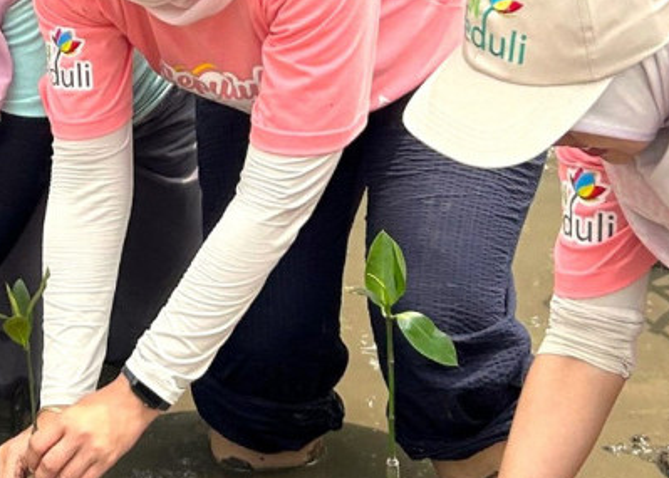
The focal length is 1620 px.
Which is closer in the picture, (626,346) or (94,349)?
(626,346)

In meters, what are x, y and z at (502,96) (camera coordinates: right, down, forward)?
(0.17, -0.14, 1.59)

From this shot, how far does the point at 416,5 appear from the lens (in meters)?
2.32

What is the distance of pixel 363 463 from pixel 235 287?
24.0 inches

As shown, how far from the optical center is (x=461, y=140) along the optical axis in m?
1.61

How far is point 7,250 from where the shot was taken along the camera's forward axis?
2.64 metres

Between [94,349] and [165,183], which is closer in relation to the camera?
[94,349]

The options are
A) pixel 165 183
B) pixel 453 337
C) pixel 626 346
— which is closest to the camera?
pixel 626 346

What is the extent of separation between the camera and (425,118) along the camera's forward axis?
5.42ft

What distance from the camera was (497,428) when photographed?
8.13 feet

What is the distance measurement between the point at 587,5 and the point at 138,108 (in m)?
1.24

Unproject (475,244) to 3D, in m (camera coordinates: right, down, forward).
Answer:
(0.21, 0.01, 2.39)

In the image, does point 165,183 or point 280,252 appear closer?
point 280,252

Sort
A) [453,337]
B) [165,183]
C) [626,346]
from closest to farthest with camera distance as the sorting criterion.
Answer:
[626,346] → [453,337] → [165,183]

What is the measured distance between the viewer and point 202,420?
285 cm

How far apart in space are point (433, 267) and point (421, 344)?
2.12 feet

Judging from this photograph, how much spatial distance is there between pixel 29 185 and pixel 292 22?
639 mm

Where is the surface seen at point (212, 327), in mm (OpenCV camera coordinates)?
(-167, 121, 2226)

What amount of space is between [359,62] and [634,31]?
0.68 m

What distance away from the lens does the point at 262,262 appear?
2.22m

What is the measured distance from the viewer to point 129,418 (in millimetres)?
2207

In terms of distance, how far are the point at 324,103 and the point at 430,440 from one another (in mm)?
605

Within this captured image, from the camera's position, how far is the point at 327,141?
2.16 metres
